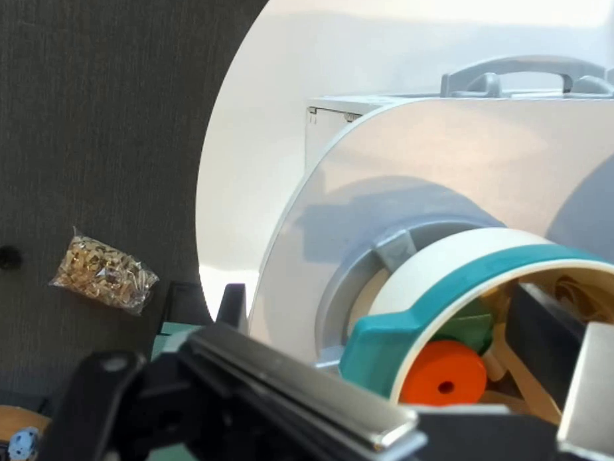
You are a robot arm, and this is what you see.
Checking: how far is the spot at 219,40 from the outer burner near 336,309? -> 122.2 cm
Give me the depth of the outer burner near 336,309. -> Maybe 25.2 cm.
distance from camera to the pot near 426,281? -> Roughly 19.7 cm from the viewpoint.
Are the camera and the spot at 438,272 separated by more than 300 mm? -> no
